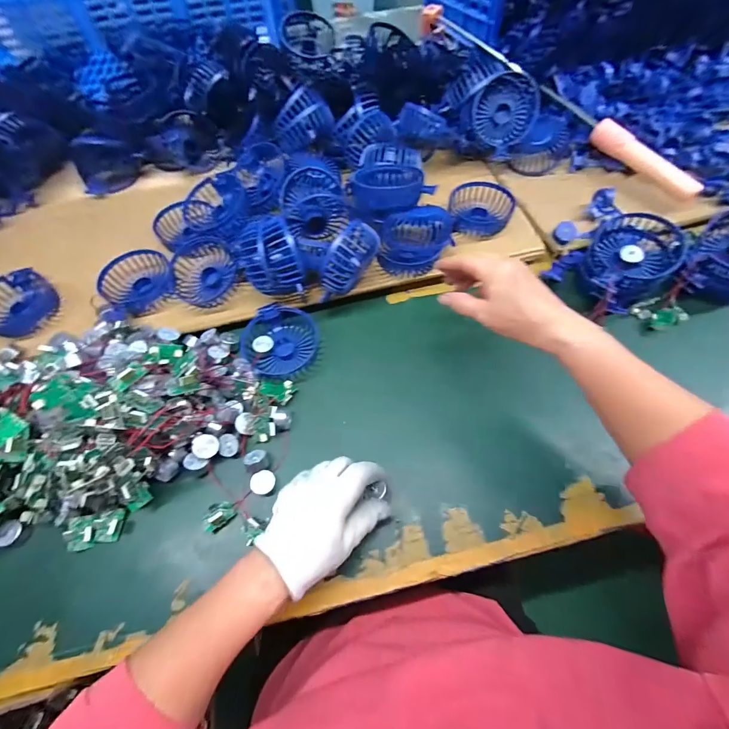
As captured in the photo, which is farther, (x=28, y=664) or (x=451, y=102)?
(x=451, y=102)

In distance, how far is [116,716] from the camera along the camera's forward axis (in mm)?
230

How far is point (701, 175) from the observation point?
516 millimetres

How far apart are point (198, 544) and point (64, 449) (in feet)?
0.474

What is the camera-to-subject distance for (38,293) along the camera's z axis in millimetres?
473

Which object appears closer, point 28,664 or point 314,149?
point 28,664

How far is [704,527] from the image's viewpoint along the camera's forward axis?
228 mm

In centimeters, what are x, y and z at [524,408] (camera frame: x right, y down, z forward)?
(19.6, 5.4, 42.6)

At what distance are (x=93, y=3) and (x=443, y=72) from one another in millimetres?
864

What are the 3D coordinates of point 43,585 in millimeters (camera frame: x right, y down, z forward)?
(-302, 208, 328)

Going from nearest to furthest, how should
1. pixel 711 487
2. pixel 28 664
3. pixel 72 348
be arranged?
pixel 711 487, pixel 28 664, pixel 72 348

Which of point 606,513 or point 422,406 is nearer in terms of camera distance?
point 606,513

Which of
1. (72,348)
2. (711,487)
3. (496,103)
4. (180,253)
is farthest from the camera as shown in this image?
(496,103)

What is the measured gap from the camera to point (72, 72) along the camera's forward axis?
2.549 feet

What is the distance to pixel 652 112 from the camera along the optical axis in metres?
0.540

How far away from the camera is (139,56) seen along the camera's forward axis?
713 mm

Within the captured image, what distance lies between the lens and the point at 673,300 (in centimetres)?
43.2

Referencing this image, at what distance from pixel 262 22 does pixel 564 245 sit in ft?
3.219

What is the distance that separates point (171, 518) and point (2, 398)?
209mm

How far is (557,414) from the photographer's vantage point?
39.8 centimetres

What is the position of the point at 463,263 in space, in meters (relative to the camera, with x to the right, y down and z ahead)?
(0.095, -0.096, 0.333)

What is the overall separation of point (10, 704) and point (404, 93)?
906 millimetres

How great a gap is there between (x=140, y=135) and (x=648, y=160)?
2.622 feet
